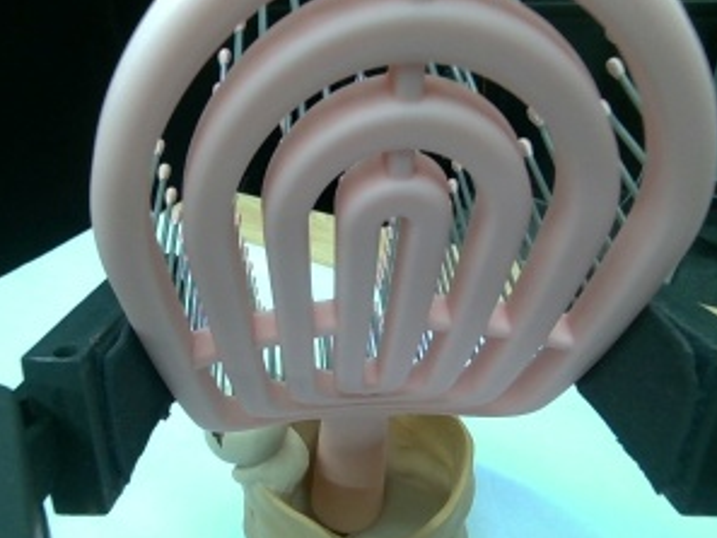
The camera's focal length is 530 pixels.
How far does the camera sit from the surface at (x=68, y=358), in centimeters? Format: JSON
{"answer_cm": 6.6}
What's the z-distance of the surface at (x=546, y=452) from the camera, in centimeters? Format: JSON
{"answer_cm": 25.0}
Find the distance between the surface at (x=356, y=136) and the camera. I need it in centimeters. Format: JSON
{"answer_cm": 6.1}
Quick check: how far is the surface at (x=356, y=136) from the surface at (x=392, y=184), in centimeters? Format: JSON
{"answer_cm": 0.8}
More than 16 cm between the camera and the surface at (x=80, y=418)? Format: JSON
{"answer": false}
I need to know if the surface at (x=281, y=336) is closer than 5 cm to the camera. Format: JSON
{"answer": false}
